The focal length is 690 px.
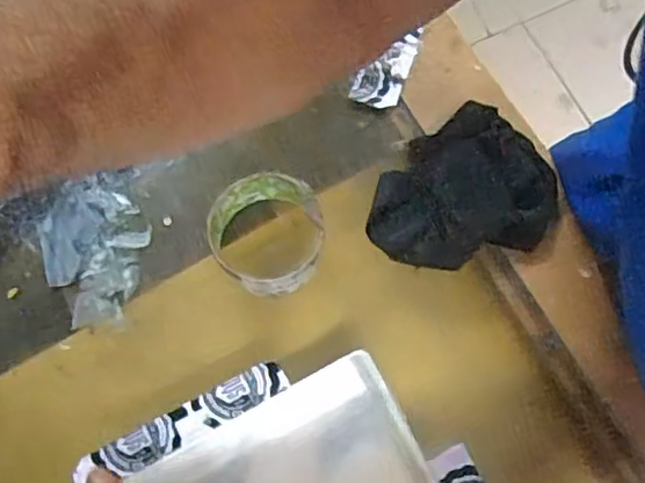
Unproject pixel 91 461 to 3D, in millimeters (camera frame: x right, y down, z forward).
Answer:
(-160, 152, 474)

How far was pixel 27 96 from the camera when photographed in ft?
0.564

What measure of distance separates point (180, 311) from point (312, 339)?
109 mm

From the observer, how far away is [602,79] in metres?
1.386

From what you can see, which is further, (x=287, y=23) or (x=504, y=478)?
(x=504, y=478)

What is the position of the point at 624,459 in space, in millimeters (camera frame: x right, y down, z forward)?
(217, 156, 494)

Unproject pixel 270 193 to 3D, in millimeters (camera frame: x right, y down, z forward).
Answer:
(-39, -36, 516)

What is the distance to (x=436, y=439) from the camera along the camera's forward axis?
52.8 cm

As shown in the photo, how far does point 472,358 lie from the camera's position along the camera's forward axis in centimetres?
54.2

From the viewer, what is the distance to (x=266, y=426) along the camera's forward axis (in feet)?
1.588

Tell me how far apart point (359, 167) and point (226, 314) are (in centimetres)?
16.6

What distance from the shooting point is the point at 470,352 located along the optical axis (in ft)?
1.781

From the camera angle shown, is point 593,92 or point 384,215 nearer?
point 384,215

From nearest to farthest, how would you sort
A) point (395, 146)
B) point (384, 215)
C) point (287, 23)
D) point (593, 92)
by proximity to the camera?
point (287, 23) < point (384, 215) < point (395, 146) < point (593, 92)

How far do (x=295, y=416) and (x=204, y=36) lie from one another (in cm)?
31.9

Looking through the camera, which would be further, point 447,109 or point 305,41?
point 447,109

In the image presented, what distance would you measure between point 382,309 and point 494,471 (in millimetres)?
149

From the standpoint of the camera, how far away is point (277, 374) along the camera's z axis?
1.616 ft

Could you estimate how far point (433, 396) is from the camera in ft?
1.765

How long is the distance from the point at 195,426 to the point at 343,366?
4.44 inches

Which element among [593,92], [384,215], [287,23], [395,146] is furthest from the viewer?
[593,92]

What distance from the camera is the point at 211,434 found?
1.578ft

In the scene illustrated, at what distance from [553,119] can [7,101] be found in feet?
4.548
